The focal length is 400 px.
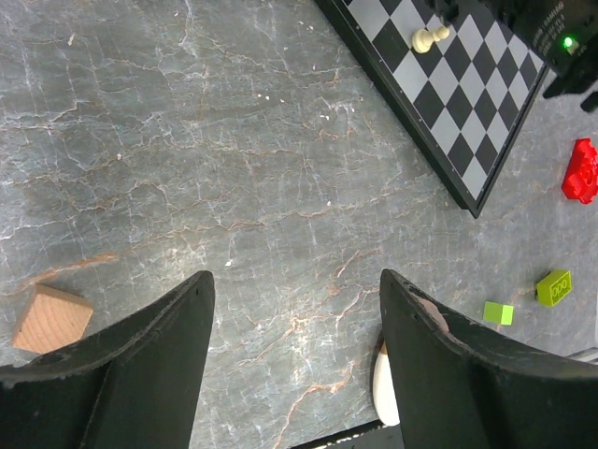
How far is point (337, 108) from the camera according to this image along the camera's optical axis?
35.8cm

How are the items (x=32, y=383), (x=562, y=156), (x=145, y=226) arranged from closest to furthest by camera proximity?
(x=32, y=383), (x=145, y=226), (x=562, y=156)

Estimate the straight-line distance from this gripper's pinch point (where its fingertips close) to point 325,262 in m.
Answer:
0.211

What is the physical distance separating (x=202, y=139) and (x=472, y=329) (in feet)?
0.797

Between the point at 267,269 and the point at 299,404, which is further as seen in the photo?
the point at 299,404

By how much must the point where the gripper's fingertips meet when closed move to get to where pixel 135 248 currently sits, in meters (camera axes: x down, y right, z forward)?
(-0.003, -0.106, 0.117)

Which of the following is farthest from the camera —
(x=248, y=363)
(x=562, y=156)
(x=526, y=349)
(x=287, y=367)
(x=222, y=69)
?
(x=562, y=156)

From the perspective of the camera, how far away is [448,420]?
78 mm

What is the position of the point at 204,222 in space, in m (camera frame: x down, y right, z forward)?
(-0.002, -0.069, 0.292)

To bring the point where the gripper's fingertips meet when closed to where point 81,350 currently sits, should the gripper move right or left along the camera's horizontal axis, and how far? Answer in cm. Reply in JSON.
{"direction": "left", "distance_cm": 4.0}

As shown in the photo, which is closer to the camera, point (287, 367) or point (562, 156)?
point (287, 367)

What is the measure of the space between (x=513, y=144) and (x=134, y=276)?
462 mm

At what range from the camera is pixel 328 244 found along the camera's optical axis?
359 millimetres

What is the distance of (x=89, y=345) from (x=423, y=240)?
396 mm

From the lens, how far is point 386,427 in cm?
41.2

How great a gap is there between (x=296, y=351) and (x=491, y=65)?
38.0 cm

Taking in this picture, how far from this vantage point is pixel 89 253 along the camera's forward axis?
0.251 m

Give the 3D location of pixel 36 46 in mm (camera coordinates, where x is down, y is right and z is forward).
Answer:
(-102, -150, 230)

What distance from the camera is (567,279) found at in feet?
1.947

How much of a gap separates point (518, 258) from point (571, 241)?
0.171 meters

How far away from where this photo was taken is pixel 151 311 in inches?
3.93

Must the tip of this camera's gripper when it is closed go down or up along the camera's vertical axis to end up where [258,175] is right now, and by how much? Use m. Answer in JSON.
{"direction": "up", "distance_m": 0.057}

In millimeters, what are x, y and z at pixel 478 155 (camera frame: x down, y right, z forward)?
(-77, 201, 449)

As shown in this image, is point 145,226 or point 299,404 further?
point 299,404

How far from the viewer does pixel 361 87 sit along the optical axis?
14.64 inches

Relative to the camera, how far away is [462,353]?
0.238 ft

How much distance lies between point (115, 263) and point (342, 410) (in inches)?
9.77
